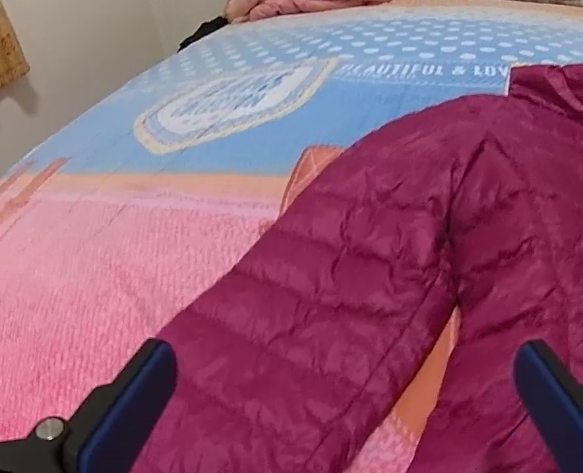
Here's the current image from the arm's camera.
nearer the camera? the surface at x=454, y=205 or the surface at x=93, y=39 The surface at x=454, y=205.
Kindly provide the distance between the surface at x=334, y=141 and the surface at x=115, y=22. A rough figure will do. Spell it out. One hundred ninety-four centimetres.
please estimate depth for the surface at x=70, y=336
A rough figure will do. Spell it out. Twenty-eight centimetres.
Which one is less deep in the scene, the surface at x=40, y=346 or the surface at x=334, y=141? The surface at x=40, y=346.
Which has the larger distance to the camera, the surface at x=204, y=159 or the surface at x=115, y=22? The surface at x=115, y=22.
Length of the straight line joining the surface at x=40, y=346 and the surface at x=70, y=336? A rough figure will do. Spell it out. Three centimetres.
The surface at x=93, y=39 from the surface at x=454, y=205, distance? A rough figure will do. Spell it out. Two hundred one centimetres.
